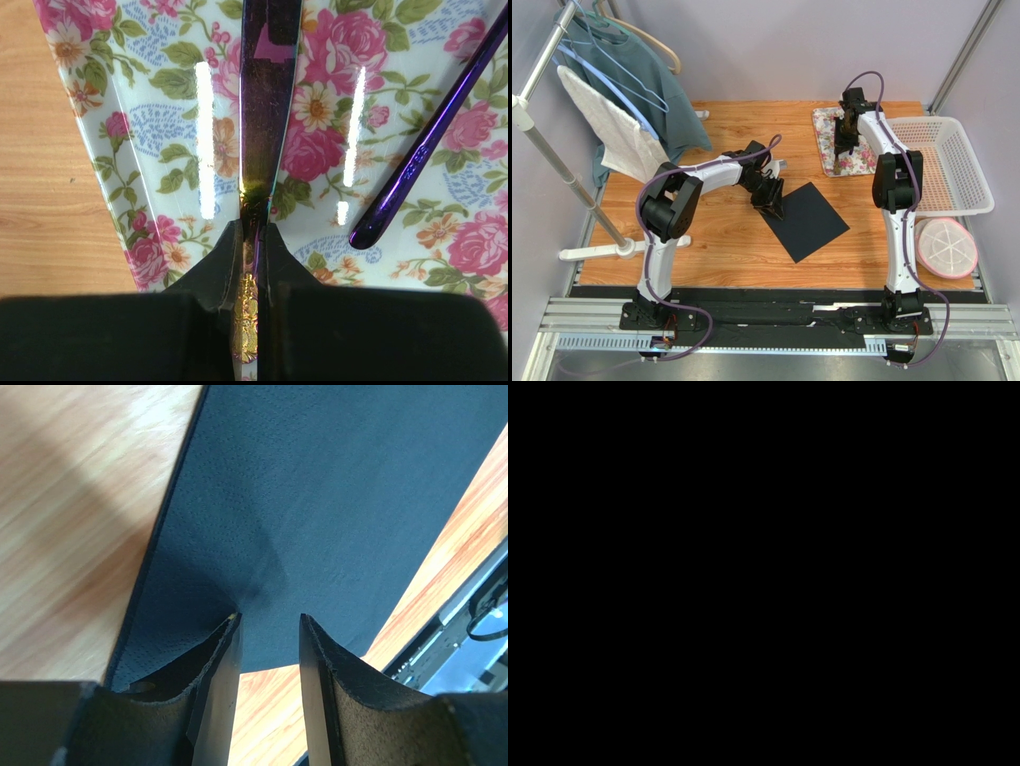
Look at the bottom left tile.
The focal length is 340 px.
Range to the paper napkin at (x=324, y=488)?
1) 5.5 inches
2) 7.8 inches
1
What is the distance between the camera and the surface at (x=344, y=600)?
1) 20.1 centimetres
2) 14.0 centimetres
1
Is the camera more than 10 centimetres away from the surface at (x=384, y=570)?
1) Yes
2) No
1
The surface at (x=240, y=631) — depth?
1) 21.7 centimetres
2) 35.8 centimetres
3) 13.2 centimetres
3
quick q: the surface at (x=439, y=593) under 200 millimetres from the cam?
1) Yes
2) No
2
